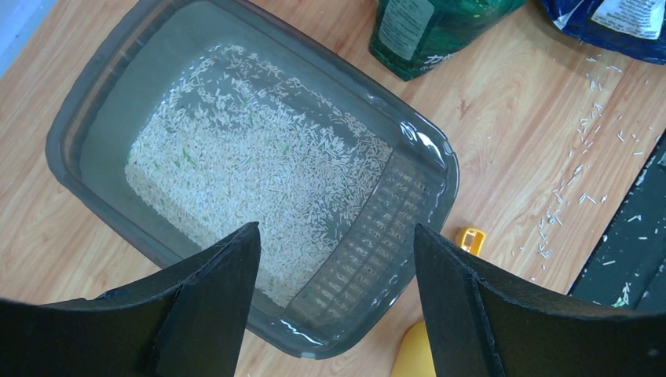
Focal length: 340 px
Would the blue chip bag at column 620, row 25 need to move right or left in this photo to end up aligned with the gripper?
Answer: left
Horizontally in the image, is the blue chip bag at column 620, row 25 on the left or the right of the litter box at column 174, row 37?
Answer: right
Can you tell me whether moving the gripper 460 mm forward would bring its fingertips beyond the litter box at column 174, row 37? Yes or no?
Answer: Yes
